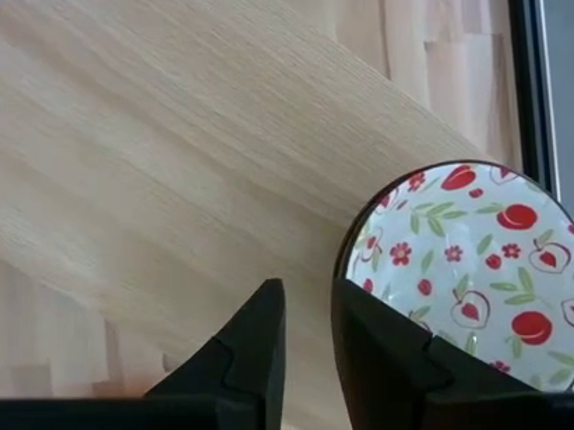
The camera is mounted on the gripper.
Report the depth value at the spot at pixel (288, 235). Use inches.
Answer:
Roughly 9.9 inches.
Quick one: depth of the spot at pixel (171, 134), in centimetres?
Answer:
Roughly 23.8 centimetres.
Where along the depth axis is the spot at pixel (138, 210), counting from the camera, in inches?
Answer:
Roughly 9.2 inches.
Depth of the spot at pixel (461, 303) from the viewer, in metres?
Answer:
Roughly 0.228 metres.
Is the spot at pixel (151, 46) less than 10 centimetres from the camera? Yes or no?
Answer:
No.
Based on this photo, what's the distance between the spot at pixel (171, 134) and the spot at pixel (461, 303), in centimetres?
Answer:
Roughly 17.2 centimetres.
